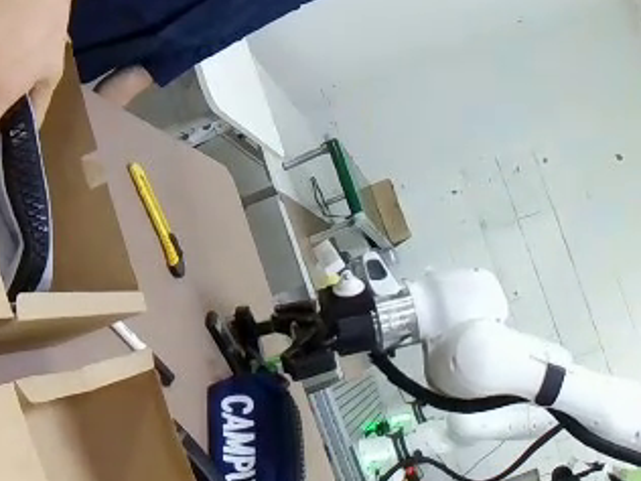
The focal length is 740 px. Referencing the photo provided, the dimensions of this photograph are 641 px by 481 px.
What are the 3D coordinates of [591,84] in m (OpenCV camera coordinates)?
(1.274, -0.764, 3.298)

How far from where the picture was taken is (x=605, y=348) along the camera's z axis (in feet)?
10.201

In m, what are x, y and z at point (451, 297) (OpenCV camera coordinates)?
(0.169, 0.073, 0.942)

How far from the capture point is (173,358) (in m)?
0.772

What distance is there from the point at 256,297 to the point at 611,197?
8.240 ft

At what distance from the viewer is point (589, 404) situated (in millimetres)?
869

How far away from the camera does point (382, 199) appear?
107.62 inches

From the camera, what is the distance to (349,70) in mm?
3480

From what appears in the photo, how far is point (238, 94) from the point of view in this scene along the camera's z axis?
1.650 meters

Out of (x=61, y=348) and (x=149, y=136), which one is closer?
(x=61, y=348)

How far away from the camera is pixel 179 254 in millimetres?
875

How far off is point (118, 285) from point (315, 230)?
69.77 inches

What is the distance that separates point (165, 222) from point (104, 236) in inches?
12.26

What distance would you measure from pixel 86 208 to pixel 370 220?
189.2 centimetres

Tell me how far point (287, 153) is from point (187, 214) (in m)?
1.134

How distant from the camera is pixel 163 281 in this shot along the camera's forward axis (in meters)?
0.827

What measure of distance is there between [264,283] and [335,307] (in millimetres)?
314

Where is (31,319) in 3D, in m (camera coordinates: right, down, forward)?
(-0.161, 0.041, 0.386)

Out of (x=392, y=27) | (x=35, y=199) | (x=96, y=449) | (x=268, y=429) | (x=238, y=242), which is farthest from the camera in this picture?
(x=392, y=27)

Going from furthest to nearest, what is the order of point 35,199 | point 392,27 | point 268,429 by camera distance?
1. point 392,27
2. point 268,429
3. point 35,199

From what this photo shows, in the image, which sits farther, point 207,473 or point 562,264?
point 562,264

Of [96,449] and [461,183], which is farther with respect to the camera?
[461,183]

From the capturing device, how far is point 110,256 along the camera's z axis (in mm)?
556
